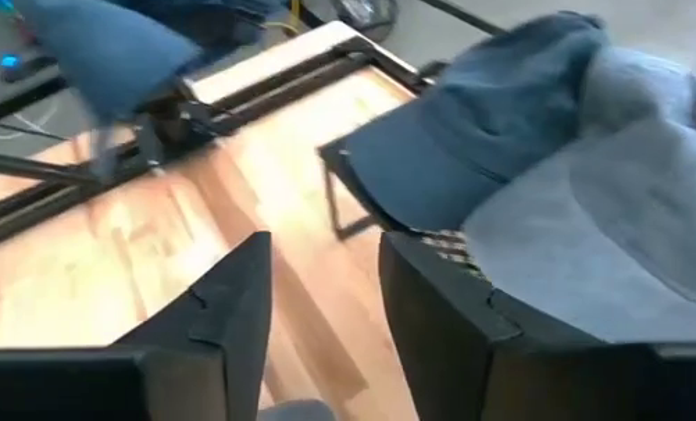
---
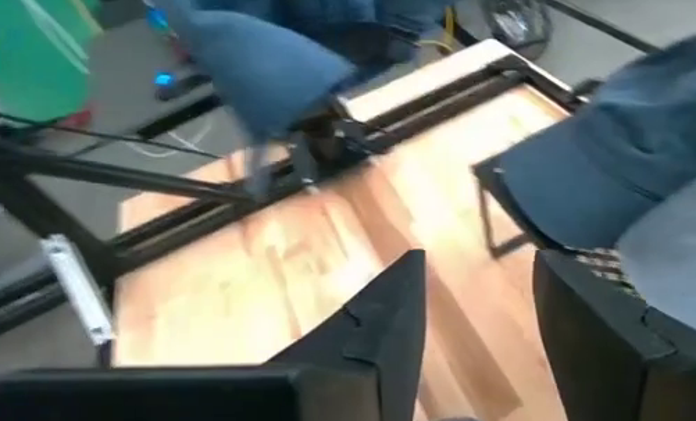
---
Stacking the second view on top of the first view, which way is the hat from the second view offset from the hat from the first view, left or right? right
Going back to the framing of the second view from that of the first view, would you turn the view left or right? left
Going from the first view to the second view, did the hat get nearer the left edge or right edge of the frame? right edge
